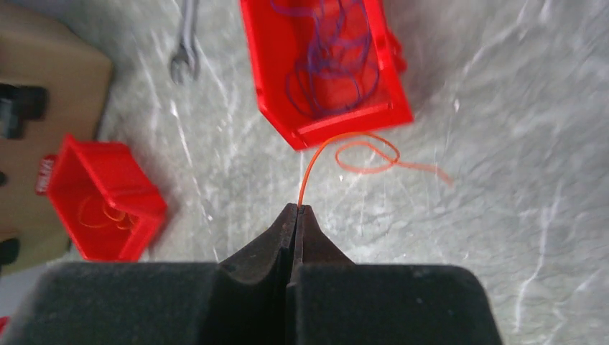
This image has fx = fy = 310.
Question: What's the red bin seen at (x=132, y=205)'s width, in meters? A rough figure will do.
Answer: 0.13

